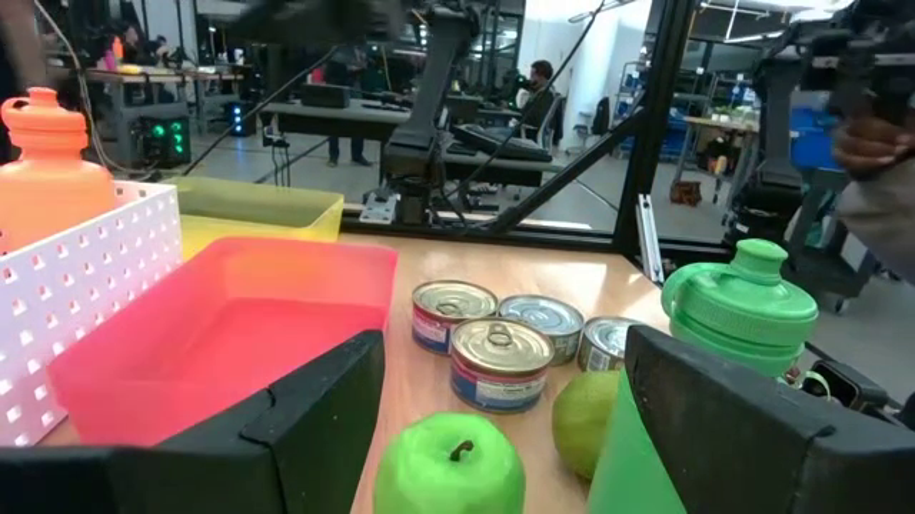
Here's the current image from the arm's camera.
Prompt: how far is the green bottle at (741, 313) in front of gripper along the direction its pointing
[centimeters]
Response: 5.7 centimeters.

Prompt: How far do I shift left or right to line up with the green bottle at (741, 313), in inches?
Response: 3.7 inches right.

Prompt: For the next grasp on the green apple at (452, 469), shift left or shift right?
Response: Left.

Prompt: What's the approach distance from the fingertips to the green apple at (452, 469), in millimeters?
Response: 75 millimeters.

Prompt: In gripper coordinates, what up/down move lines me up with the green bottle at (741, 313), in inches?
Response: 0.8 inches down.

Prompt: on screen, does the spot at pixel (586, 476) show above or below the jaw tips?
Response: Below.

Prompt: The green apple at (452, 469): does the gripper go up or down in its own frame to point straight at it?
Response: Down.

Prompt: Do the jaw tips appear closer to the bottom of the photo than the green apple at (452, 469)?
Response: No.

